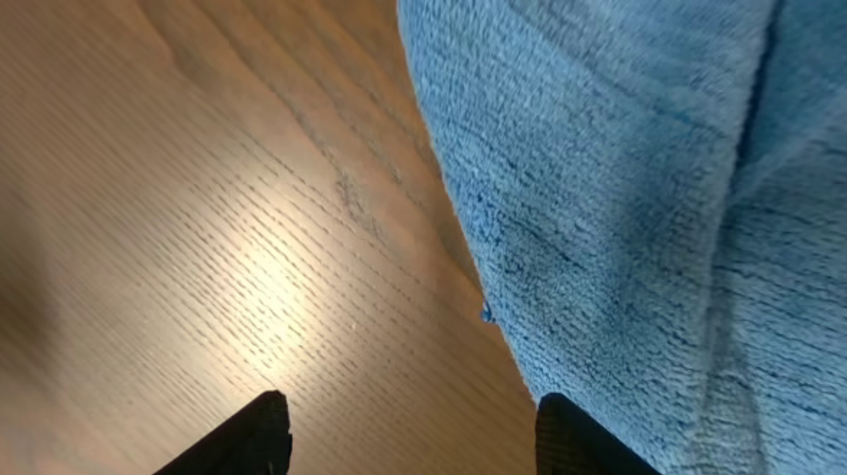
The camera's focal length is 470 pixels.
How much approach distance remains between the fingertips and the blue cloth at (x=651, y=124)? 0.085 m from the fingertips.
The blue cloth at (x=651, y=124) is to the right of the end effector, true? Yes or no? Yes
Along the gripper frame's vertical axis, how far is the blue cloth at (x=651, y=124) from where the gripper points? Shift 0.048 m up.
